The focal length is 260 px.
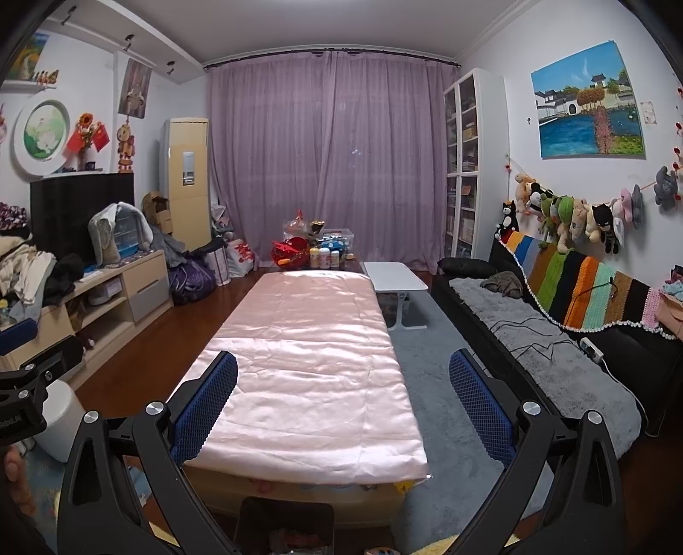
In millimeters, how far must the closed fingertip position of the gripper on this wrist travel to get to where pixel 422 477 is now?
371

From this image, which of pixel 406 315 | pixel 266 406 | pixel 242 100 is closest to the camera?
pixel 266 406

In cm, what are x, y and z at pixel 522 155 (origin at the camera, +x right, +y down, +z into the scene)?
(139.9, -96.8, 149.1)

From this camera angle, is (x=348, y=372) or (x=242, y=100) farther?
(x=242, y=100)

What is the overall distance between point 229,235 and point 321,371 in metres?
2.331

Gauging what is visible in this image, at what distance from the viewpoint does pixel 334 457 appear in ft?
1.205

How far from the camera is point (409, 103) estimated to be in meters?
2.210

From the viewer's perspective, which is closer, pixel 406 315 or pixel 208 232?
pixel 406 315

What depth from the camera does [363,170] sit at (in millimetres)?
2459

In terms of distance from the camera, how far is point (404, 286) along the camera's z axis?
59.51 inches

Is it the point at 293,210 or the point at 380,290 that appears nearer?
the point at 380,290

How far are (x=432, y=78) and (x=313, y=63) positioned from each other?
128.5 cm

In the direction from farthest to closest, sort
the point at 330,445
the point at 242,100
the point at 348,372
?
1. the point at 242,100
2. the point at 348,372
3. the point at 330,445

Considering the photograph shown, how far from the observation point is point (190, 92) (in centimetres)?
208.9

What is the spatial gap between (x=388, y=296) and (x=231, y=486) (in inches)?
56.17

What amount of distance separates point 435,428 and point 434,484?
25.3 centimetres

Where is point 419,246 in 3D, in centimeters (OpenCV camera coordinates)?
(83.7, -36.2, 268.5)

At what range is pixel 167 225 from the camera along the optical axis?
1.921 meters

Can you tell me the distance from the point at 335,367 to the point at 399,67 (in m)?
2.961

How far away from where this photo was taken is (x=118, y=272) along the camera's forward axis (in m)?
1.195

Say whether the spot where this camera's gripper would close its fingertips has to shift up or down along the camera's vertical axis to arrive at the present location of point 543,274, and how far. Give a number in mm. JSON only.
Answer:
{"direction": "up", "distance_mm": 77}

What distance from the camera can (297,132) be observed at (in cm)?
233.2

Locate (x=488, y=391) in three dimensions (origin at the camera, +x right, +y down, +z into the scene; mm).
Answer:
(55, 41, 80)

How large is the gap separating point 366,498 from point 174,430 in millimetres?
538

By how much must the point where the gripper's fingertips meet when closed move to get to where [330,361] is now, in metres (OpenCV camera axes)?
(-0.026, 0.164, 0.509)

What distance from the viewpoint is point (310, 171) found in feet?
8.100

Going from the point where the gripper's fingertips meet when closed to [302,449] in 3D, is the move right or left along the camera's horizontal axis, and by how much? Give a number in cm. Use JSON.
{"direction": "left", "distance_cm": 6.7}
